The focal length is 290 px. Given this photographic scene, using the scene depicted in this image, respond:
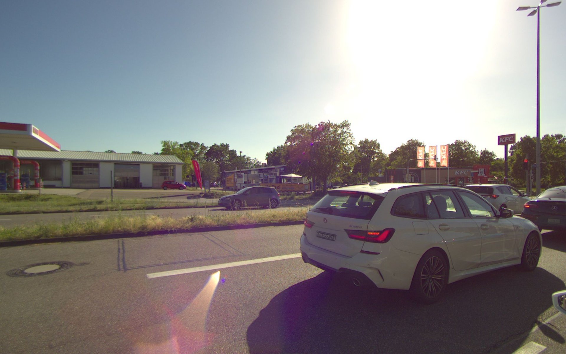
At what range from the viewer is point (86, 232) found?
23.4 feet

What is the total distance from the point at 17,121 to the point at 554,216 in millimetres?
36118

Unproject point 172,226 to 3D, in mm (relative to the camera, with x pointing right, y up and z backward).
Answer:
(-3169, -1288, -8171)

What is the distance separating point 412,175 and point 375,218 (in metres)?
79.7

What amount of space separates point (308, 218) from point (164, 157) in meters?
57.0

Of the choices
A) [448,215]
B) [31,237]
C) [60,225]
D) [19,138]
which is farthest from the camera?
[19,138]

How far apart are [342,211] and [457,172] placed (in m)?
81.5

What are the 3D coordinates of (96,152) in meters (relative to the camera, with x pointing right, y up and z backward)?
(-34.47, 4.64, -53.01)

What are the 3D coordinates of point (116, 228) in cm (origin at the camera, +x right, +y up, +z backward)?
(-438, -122, -755)

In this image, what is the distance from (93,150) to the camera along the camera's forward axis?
5568 cm

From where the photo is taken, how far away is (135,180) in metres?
55.6

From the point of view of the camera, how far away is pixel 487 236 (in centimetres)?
427

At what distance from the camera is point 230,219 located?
917 centimetres

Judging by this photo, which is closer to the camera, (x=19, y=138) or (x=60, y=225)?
(x=60, y=225)

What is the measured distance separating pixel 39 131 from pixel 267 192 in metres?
26.2

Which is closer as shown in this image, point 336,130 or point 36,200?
point 36,200

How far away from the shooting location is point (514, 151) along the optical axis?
6002 centimetres

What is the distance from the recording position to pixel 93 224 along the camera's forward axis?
24.2 feet

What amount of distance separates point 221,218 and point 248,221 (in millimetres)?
858

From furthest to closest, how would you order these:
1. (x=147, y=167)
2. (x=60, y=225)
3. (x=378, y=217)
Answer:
(x=147, y=167)
(x=60, y=225)
(x=378, y=217)

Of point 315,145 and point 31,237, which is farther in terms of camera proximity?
point 315,145

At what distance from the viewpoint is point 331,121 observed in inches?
1292

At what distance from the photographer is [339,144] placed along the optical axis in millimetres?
34001
